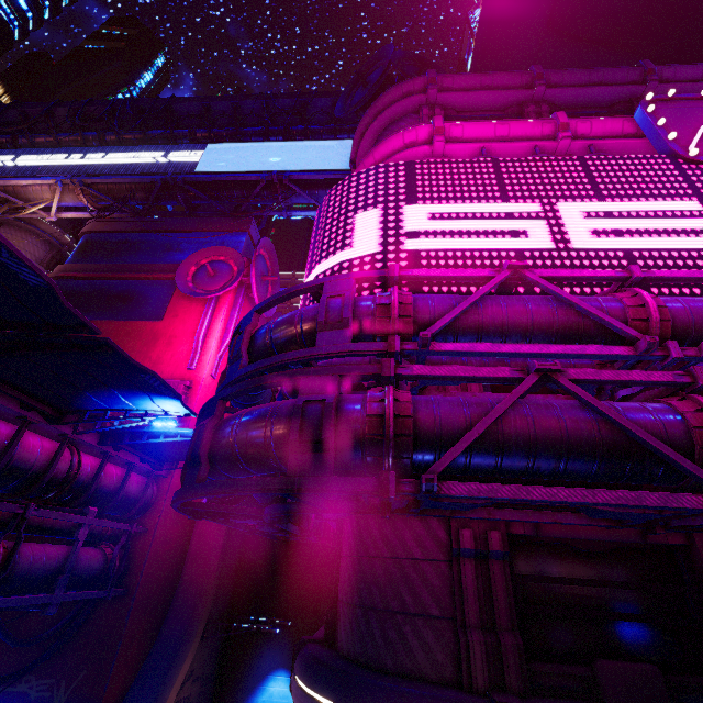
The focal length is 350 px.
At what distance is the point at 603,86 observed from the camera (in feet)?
54.5

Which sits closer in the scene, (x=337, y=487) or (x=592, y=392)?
(x=337, y=487)

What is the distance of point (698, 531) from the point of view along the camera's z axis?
6461 millimetres

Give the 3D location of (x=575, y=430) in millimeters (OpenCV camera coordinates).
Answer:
(3520, 1237, 5535)

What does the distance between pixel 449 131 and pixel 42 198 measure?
107ft

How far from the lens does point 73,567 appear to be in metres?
11.7

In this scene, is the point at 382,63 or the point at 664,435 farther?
the point at 382,63

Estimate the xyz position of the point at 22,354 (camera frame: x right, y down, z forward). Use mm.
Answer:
(-6734, 56, 7195)

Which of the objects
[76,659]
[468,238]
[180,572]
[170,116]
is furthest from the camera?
[170,116]

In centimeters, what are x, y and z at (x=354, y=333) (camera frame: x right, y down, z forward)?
(6, -39, 753)

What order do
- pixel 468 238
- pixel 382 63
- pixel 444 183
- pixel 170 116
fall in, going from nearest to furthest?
pixel 468 238 < pixel 444 183 < pixel 382 63 < pixel 170 116

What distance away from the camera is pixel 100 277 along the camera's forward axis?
23.5 m

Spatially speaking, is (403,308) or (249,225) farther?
(249,225)

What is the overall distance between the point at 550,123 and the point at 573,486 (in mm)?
15016

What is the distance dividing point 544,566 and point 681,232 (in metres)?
9.75

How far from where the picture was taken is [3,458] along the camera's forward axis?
9.28m

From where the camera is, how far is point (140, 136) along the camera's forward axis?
29.6m

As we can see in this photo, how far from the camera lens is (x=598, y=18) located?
35031 mm

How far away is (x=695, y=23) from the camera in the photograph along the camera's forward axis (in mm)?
29828

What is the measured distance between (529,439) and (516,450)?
268 mm

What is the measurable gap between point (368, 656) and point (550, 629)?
3.80 meters

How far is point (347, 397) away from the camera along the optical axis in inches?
249

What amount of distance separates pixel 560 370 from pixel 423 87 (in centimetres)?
1776
